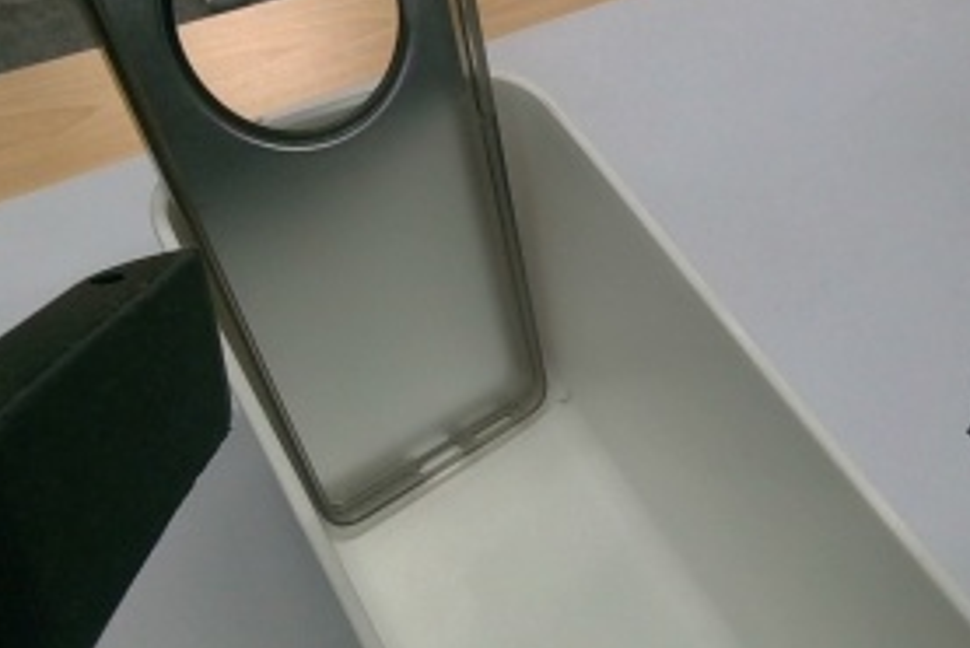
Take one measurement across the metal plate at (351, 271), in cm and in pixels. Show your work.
Real span ≈ 7.9 cm
Opposite edges: (187, 229), (490, 92)
Span in the image = √((490 − 187)² + (229 − 92)²) = 333 px
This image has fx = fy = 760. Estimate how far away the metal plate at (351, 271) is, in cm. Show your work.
Depth = focal length × real span / span in the image = 760 × 7.9 / 333 = 18.0 cm
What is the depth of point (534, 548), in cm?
22.4
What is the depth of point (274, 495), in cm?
22.6
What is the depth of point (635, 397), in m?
0.207
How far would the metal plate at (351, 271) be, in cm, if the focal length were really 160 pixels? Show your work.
Depth = focal length × real span / span in the image = 160 × 7.9 / 333 = 3.8 cm
